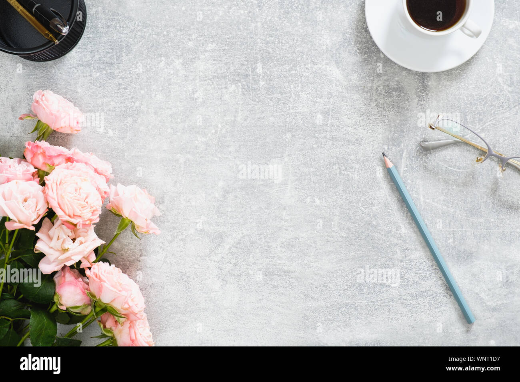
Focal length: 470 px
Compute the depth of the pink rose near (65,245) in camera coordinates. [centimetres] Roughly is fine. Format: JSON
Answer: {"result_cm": 38}
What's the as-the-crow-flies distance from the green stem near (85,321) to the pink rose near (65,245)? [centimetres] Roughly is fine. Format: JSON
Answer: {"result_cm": 11}
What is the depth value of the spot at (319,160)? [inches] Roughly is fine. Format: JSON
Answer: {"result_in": 18}
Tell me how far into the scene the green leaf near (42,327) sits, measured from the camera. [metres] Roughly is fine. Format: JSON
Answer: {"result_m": 0.40}
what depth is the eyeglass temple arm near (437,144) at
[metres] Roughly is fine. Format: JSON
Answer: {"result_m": 0.46}
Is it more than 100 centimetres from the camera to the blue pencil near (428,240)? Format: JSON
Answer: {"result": false}
